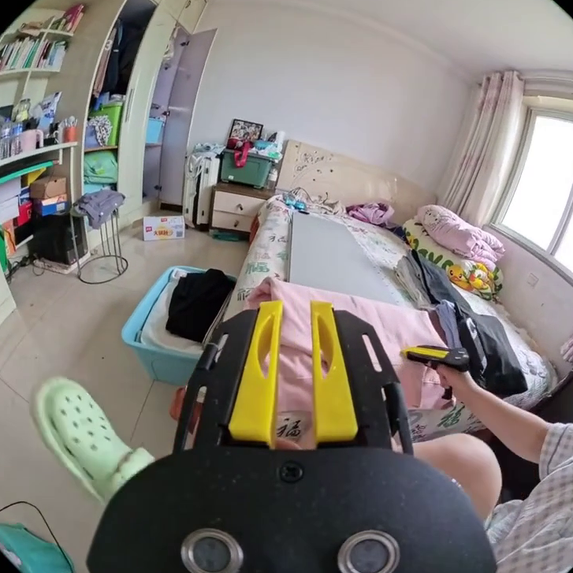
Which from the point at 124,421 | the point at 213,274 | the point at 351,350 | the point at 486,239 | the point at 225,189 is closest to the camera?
the point at 351,350

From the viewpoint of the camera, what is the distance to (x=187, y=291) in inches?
39.05

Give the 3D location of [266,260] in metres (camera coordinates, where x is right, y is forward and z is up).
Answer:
(-0.093, 0.997, 0.119)

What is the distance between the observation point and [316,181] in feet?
8.210

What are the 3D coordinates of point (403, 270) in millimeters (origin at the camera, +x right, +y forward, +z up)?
(686, 1181, 99)

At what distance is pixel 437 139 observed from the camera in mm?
2174

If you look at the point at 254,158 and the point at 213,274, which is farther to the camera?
the point at 254,158

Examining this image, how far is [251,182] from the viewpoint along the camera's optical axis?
2265 mm

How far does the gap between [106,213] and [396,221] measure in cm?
306.7

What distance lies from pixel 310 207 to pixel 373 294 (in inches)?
58.33

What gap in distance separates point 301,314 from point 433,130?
3250 millimetres

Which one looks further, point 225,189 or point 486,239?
point 225,189

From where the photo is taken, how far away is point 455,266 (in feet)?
4.808

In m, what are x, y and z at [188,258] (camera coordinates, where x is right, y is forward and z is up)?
(-0.882, 1.881, 0.262)

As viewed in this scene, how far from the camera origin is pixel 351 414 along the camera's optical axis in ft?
0.204

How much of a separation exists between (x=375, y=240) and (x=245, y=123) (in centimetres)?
205.0

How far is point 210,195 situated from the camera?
216.0 centimetres

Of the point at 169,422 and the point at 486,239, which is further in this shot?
the point at 486,239

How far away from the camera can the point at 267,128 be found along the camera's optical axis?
7.458 feet

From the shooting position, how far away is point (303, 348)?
505mm

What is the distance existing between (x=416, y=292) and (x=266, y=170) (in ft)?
6.478

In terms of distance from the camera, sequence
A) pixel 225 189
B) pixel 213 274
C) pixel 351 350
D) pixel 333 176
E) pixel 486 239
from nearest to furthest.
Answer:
pixel 351 350, pixel 213 274, pixel 486 239, pixel 225 189, pixel 333 176

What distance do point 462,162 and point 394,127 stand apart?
3.252ft
